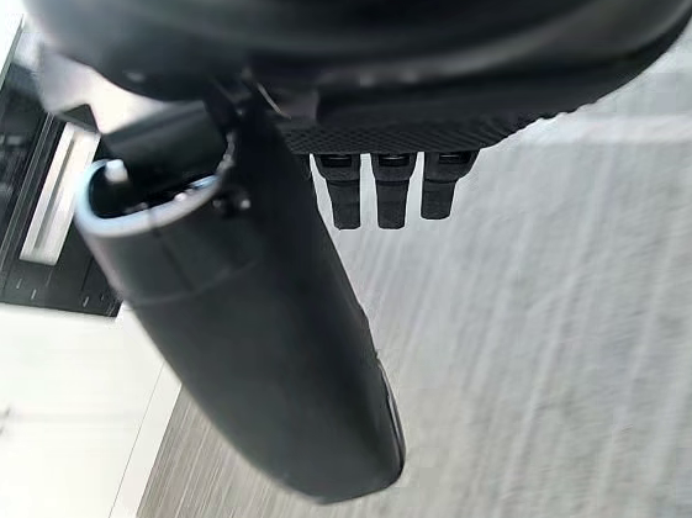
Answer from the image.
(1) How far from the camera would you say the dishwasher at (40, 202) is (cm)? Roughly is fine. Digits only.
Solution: 81
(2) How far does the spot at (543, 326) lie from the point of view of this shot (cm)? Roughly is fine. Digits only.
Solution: 62
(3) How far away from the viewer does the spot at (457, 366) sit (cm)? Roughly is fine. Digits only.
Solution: 71
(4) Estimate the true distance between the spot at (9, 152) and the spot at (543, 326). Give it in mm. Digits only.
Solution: 1326
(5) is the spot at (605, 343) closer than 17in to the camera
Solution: No
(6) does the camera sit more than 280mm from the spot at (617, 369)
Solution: Yes
